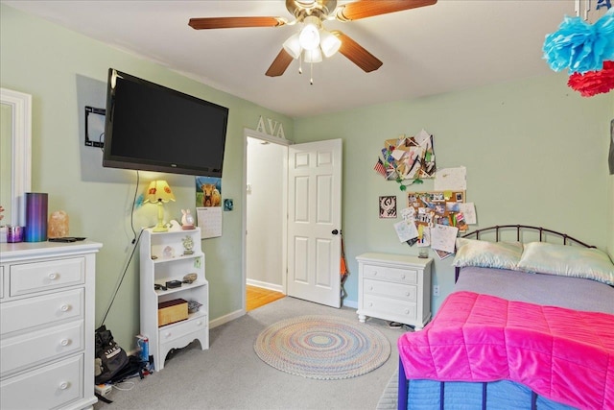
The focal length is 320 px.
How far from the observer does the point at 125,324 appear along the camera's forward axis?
2.48 meters

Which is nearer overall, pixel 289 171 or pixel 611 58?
pixel 611 58

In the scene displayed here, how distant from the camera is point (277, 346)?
9.07ft

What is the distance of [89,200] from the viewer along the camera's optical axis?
227 cm

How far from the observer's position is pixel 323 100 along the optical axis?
3490 millimetres

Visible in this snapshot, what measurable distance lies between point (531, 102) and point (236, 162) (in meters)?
2.85

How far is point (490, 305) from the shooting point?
1.69 metres

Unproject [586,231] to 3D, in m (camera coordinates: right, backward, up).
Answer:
(2.31, -2.61, -0.22)

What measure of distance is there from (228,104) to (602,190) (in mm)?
3413

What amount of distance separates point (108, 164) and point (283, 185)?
2347 mm

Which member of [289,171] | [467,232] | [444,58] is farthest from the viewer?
[289,171]

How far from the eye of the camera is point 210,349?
2697mm

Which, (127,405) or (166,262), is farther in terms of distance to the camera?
(166,262)

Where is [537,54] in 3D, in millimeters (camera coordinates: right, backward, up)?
(1732, -2367, 1131)

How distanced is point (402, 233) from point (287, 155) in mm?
1774

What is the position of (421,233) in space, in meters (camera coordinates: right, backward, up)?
(1.21, -3.34, -0.30)

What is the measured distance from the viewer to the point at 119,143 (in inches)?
84.0

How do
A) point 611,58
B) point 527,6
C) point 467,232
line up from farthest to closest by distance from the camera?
point 467,232
point 527,6
point 611,58

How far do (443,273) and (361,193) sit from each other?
1247mm

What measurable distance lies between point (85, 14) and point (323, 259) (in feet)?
10.2

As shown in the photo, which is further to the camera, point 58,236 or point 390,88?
point 390,88

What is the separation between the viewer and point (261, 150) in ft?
15.3

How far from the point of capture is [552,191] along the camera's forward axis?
2.74m
